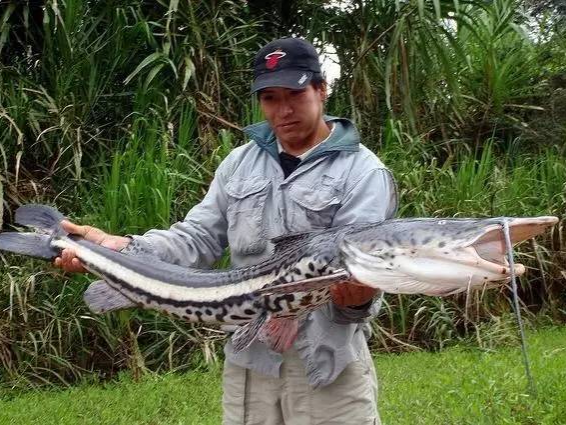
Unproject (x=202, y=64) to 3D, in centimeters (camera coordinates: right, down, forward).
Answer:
(-76, -138, 712)

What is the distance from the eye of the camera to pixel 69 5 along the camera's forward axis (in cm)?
652

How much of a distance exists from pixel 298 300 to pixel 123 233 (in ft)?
11.9

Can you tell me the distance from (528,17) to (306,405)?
823 cm

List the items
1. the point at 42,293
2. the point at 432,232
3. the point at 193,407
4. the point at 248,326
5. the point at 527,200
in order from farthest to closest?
the point at 527,200 → the point at 42,293 → the point at 193,407 → the point at 248,326 → the point at 432,232

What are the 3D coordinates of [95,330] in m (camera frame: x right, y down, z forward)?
(-1.40, 0.88, 5.68)

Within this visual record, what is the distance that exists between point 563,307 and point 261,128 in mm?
5322

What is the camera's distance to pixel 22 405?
16.6 ft

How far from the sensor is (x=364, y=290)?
7.39 feet

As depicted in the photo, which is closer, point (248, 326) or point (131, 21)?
point (248, 326)

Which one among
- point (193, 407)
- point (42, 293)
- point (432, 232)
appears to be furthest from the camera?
point (42, 293)

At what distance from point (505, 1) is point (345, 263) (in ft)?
21.4

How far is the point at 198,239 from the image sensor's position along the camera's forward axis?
9.17 ft

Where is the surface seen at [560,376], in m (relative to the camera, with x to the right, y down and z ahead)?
(1.57, 0.92, 4.31)

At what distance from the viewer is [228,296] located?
2.50 m

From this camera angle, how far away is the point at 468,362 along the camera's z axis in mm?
5524

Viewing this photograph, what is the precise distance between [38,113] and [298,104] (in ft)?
15.0

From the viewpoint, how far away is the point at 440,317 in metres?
6.14

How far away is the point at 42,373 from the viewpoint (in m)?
5.62

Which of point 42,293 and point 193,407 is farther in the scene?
point 42,293

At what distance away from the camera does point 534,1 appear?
41.9 ft

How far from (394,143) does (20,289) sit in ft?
11.2
